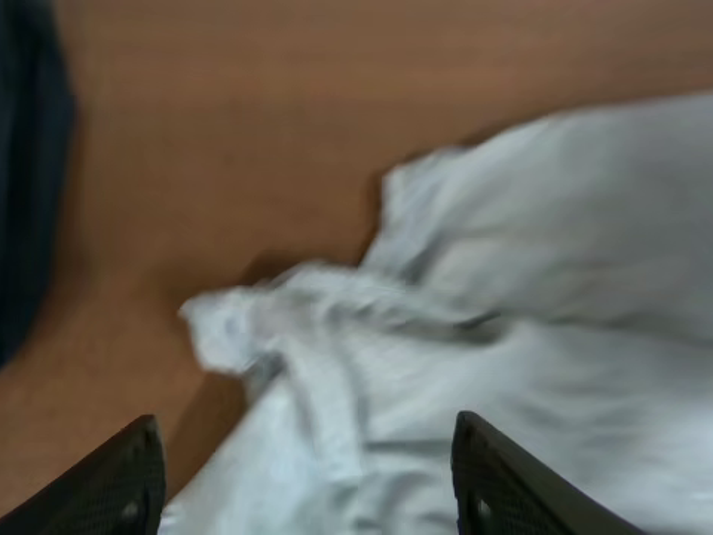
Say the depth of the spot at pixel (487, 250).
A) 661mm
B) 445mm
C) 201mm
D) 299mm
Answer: D)
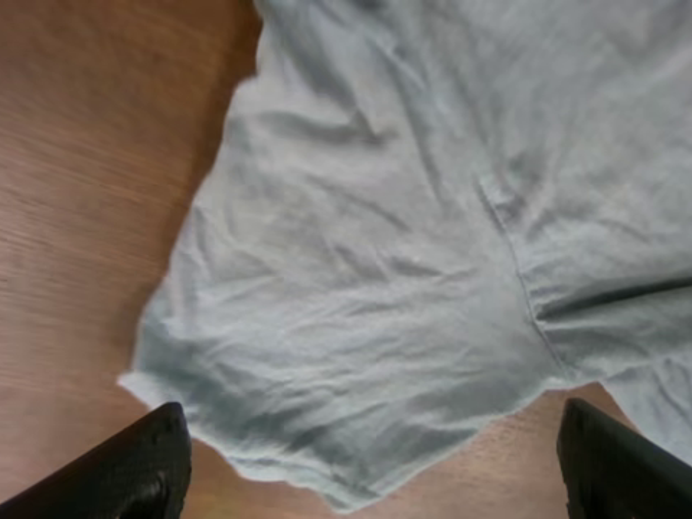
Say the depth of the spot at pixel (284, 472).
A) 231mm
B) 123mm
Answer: A)
